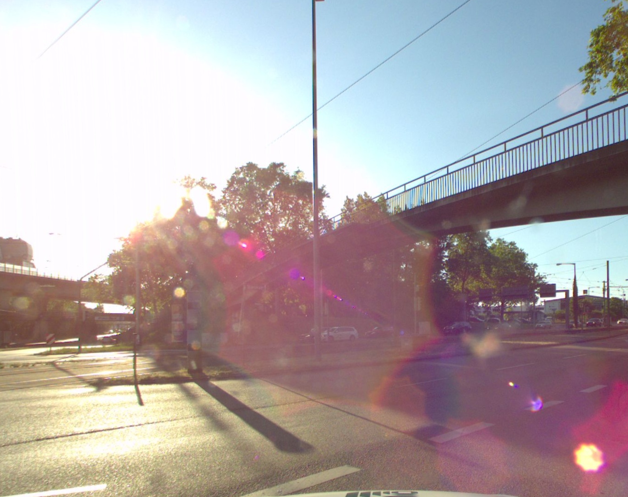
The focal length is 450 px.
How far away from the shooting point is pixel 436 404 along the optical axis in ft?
26.5

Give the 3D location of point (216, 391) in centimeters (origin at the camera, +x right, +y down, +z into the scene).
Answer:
(-219, 324, 1030)

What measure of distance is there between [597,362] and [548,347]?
9345 mm

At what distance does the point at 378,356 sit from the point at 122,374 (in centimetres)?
930

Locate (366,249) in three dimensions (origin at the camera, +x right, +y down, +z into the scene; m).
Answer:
(3.36, 0.09, 27.70)

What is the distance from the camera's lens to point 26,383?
1275 centimetres

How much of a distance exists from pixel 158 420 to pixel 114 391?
13.1 feet

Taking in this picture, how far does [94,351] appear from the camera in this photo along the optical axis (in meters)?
35.2

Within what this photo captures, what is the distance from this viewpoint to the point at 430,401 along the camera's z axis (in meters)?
8.43

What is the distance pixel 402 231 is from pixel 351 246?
558 centimetres

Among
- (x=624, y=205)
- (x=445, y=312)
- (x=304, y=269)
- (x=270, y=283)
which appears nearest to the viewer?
(x=624, y=205)

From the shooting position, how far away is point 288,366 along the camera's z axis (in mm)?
14211

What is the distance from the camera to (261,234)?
5657 centimetres

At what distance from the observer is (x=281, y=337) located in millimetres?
53516

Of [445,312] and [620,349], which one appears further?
[445,312]

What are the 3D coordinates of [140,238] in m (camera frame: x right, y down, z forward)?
(-19.95, -0.78, 57.13)

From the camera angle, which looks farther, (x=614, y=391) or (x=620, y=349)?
(x=620, y=349)

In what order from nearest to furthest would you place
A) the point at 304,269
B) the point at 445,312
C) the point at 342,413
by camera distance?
the point at 342,413
the point at 304,269
the point at 445,312

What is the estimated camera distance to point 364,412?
741 centimetres

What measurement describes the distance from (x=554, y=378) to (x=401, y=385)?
14.7 ft

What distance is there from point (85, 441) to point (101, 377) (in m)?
8.13

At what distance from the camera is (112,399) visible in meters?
9.46

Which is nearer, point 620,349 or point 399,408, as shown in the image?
point 399,408
